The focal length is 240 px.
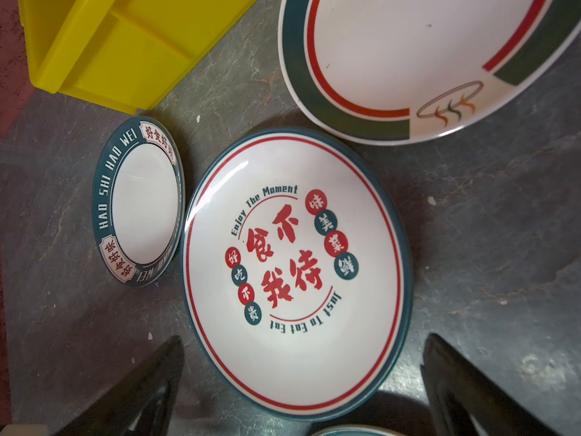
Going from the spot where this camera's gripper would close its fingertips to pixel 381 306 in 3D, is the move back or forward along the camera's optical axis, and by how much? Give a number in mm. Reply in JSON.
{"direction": "forward", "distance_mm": 55}

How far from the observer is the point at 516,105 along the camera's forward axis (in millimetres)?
131

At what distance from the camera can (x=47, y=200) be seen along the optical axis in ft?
1.48

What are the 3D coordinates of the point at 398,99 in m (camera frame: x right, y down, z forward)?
(0.070, -0.071, 0.154)

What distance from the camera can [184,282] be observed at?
227mm

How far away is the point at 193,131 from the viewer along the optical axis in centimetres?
26.1

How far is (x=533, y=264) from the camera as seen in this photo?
0.416ft

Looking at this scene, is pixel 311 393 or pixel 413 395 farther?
pixel 311 393

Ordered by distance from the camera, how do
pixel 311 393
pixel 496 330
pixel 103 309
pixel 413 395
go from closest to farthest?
1. pixel 496 330
2. pixel 413 395
3. pixel 311 393
4. pixel 103 309

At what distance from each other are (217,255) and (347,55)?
0.605ft

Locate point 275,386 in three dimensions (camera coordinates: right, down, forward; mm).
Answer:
(-11, 122, 193)

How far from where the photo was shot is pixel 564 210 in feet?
0.40

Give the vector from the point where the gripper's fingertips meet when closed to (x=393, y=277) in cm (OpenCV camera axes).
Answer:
(5.7, -1.6, 4.7)

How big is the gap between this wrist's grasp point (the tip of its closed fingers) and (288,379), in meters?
0.12

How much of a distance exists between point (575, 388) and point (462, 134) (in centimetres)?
13.5

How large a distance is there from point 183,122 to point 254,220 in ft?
0.47

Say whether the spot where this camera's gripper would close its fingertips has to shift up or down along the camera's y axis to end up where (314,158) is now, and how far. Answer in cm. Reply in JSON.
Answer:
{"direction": "up", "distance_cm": 8.8}

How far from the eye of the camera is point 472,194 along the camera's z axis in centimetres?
14.1

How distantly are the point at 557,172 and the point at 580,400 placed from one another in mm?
107

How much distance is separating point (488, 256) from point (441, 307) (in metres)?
0.04

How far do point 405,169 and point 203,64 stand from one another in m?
0.23

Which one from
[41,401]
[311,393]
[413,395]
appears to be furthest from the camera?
[41,401]

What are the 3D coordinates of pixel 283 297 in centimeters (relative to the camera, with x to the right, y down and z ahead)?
(-0.6, 5.9, 19.7)

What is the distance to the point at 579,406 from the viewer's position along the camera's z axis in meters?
0.12

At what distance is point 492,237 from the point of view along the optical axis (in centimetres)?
13.6

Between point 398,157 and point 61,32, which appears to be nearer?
point 398,157

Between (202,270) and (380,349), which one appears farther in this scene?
(202,270)
